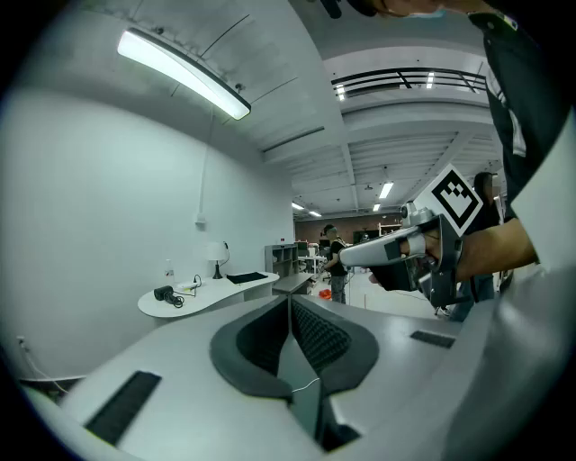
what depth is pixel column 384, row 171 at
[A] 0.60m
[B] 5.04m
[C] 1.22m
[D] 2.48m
[D]
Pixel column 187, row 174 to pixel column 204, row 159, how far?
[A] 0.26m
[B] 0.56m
[A]
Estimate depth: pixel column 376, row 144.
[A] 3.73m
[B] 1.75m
[B]
